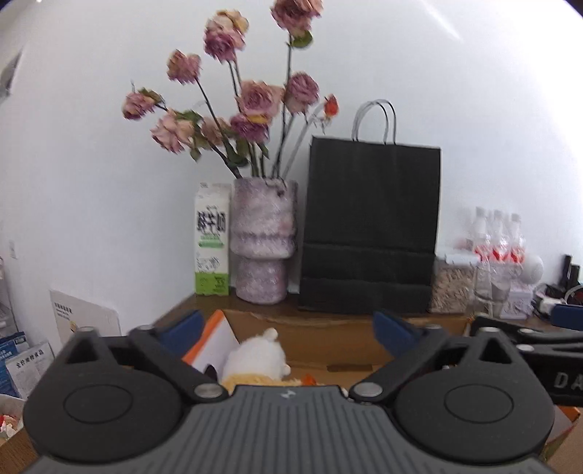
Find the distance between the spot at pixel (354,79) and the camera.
Depth: 53.0 centimeters.

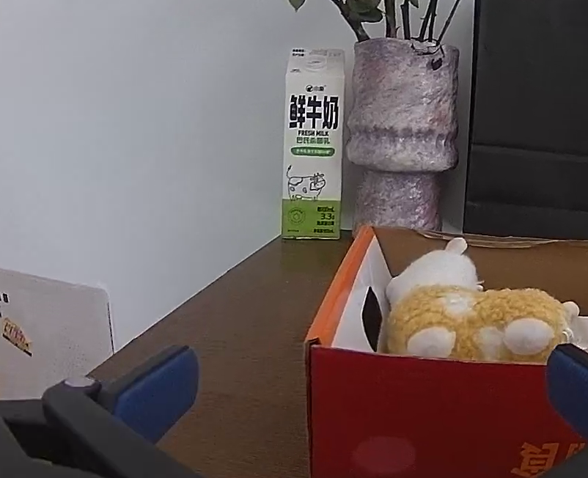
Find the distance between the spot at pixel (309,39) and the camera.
Depth: 70.8 centimeters.

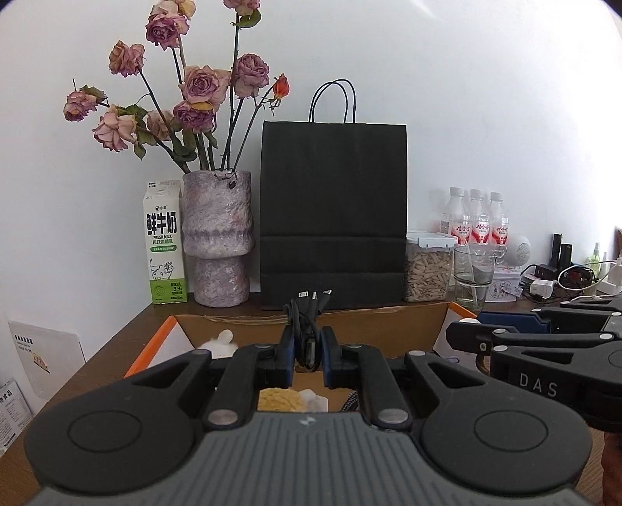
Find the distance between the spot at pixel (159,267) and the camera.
Depth: 48.8 centimeters.

